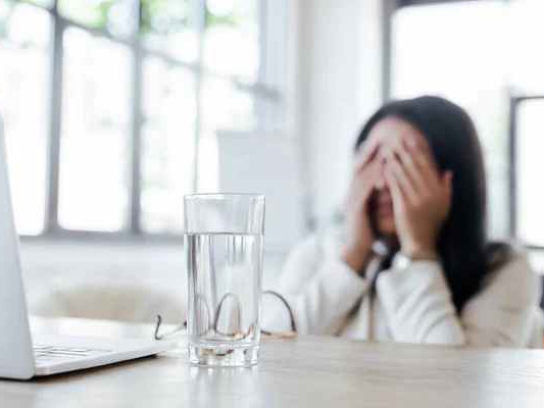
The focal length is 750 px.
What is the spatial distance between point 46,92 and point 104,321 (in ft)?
5.28

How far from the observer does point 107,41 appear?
283cm

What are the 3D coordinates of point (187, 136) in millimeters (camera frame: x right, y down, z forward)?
(-372, -298, 3306)

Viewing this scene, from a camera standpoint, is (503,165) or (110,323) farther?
(503,165)

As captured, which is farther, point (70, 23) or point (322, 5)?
point (322, 5)

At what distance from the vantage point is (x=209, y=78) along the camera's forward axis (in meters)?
3.51

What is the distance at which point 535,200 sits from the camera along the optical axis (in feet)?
12.0

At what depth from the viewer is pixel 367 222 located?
4.67ft

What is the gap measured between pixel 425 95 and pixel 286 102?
276cm

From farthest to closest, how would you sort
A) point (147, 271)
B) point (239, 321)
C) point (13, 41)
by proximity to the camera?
1. point (147, 271)
2. point (13, 41)
3. point (239, 321)

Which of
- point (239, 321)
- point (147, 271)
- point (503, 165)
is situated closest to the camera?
point (239, 321)

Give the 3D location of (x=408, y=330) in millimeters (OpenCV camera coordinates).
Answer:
(221, 205, 1222)

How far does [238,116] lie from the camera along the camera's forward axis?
3.78m

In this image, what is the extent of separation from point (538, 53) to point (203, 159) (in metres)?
1.73

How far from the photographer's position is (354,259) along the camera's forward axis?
1.40 meters

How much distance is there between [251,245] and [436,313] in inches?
26.7

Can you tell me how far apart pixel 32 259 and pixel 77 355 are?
1.93 metres

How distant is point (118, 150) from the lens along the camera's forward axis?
9.49ft

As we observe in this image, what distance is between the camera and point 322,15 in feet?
14.0

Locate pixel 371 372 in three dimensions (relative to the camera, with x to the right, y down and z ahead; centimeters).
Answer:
(8, 14, 61)

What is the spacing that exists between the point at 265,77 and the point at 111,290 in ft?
9.38

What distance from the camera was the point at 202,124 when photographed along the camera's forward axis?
340 cm
